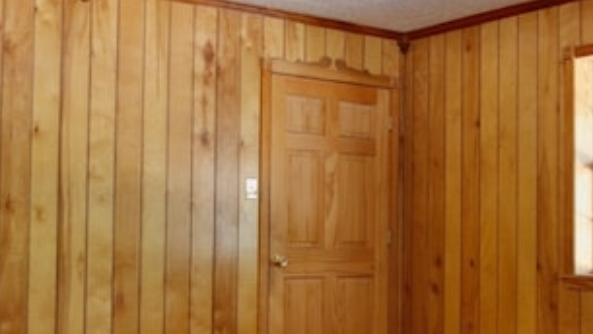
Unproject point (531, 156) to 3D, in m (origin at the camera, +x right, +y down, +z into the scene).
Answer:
(1.36, -0.06, 5.20)

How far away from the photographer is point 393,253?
238 inches

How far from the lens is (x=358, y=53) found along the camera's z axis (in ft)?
19.5

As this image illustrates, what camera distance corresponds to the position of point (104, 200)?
502cm

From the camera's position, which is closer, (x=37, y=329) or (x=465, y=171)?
(x=37, y=329)

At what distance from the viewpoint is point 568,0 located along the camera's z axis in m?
5.06

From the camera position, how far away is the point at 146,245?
5127 mm

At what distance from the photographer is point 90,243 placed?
496cm

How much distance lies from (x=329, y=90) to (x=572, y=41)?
155 cm

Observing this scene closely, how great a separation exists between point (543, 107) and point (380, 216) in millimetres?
1360

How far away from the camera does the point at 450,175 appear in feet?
18.8

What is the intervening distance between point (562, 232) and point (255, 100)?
1974 millimetres

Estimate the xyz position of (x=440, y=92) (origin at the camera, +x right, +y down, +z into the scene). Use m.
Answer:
(0.93, -0.48, 5.86)

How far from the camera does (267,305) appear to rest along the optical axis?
5.49 m

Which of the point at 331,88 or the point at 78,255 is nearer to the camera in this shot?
the point at 78,255

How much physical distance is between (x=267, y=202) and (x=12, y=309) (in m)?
1.60

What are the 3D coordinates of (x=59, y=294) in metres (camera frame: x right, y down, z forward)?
(-1.25, 0.67, 4.86)

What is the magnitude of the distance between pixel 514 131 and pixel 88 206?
2465mm

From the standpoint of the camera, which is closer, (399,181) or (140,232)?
(140,232)

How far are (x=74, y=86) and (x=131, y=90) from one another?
31cm

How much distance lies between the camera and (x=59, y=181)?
4899 mm
